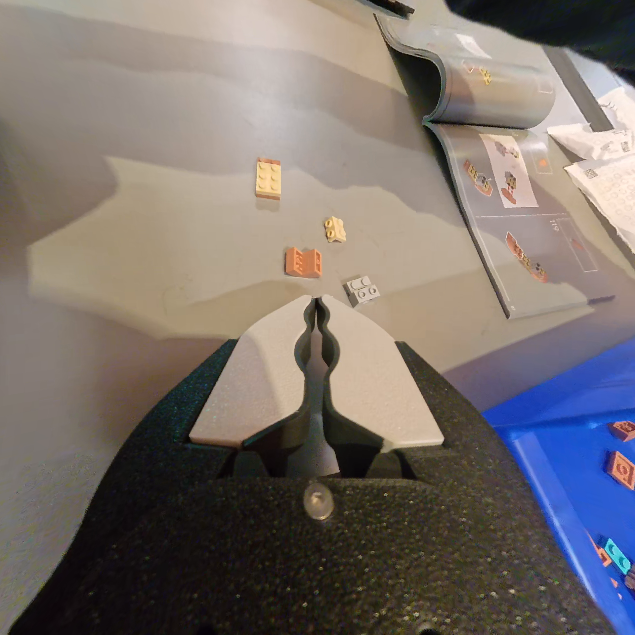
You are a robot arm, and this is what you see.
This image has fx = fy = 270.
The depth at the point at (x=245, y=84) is 0.210 m.
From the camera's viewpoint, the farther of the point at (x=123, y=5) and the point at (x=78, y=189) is the point at (x=123, y=5).
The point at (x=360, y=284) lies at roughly 0.173 m from the camera.
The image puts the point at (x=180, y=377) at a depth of 0.135 m.
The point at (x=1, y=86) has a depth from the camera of 0.161 m.
